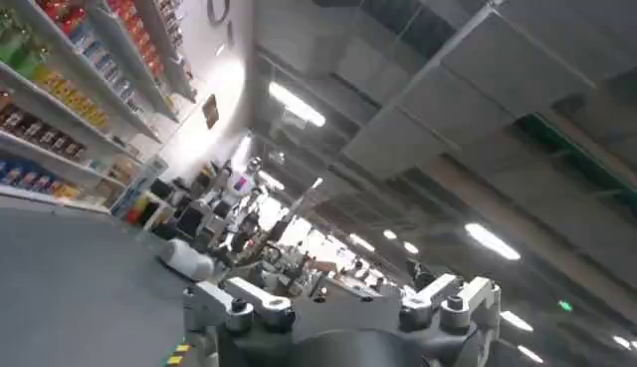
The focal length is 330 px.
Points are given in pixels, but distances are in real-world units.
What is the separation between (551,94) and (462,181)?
3.272 metres

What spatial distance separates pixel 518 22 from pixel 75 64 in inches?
138.82

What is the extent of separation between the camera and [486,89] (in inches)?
138.43

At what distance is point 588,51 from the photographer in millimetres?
2625

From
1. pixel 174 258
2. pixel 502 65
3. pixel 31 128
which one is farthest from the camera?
pixel 174 258

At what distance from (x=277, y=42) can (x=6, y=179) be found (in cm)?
479.0

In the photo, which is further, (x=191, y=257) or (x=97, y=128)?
(x=191, y=257)

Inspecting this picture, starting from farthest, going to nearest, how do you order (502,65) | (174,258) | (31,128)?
(174,258), (502,65), (31,128)

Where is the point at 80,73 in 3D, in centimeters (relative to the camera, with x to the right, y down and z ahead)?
(-188.4, -89.6, 250.5)

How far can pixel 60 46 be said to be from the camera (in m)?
2.086

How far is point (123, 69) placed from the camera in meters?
3.069

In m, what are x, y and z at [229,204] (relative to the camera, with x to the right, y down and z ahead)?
(-1.387, 0.250, 4.917)

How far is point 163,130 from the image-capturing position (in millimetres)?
4809

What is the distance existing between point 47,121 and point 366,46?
404.7 centimetres

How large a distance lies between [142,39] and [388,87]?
3767 mm

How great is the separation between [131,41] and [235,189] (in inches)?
105.68

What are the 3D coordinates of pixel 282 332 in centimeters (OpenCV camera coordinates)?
(-1.6, 6.0, 13.6)

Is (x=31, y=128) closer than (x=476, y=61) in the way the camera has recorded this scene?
Yes

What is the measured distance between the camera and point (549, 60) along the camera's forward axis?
9.318ft

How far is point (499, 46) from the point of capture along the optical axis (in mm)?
2987

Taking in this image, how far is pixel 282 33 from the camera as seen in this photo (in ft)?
18.758

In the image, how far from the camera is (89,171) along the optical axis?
3.363m

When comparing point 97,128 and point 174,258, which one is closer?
point 97,128
